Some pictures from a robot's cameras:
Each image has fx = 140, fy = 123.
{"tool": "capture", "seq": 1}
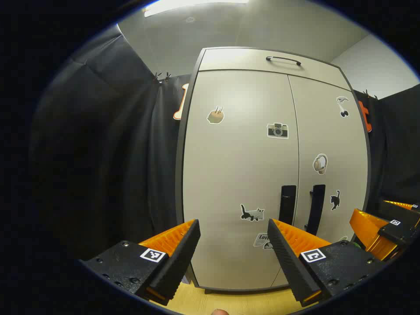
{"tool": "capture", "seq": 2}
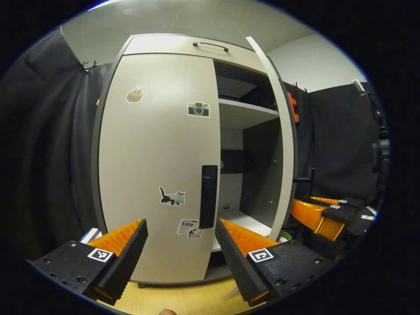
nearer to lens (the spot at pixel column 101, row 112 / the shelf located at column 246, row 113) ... The spot at pixel column 101, row 112
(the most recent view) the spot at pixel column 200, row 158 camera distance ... 28 centimetres
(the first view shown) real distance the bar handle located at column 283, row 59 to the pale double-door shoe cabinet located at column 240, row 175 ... 42 centimetres
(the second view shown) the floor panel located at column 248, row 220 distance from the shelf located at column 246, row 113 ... 49 centimetres
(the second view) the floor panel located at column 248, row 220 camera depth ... 54 centimetres
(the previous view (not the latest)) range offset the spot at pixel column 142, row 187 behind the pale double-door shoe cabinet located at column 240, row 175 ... 43 centimetres
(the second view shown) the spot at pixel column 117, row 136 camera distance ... 22 centimetres
